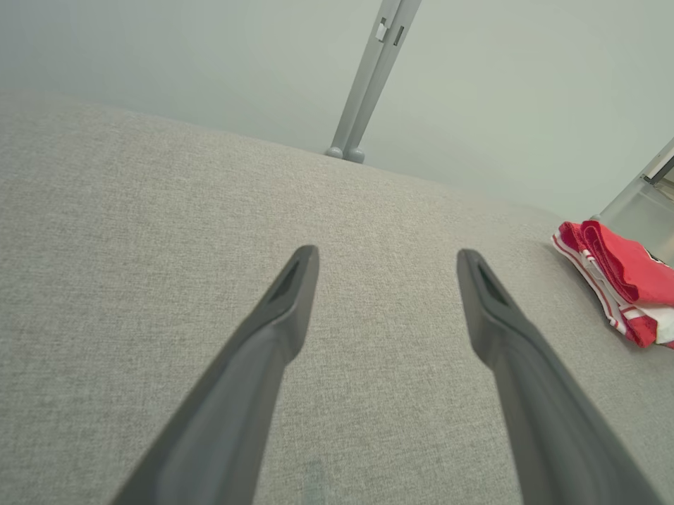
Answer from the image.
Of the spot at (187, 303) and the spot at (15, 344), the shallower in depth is the spot at (15, 344).
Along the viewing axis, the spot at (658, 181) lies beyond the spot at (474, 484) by two hundred eighty centimetres.
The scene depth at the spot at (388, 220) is thirty-four centimetres.
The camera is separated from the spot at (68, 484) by fourteen centimetres.
